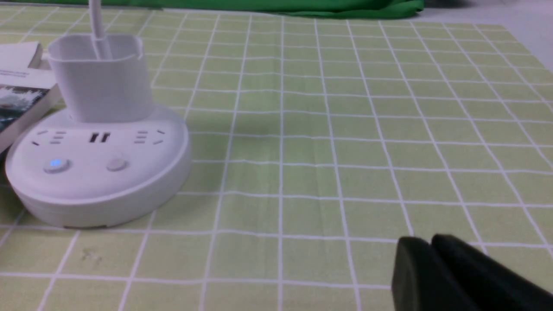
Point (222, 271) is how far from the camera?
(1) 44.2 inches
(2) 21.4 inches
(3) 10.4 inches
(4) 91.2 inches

3

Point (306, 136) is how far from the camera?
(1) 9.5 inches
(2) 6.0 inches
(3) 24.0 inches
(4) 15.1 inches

4

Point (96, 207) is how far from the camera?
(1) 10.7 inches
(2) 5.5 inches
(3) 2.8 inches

1

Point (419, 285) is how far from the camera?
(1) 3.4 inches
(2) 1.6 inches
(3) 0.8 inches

1

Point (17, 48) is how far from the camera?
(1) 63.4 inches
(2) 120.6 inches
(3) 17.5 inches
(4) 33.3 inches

3

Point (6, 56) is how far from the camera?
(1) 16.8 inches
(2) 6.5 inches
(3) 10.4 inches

1

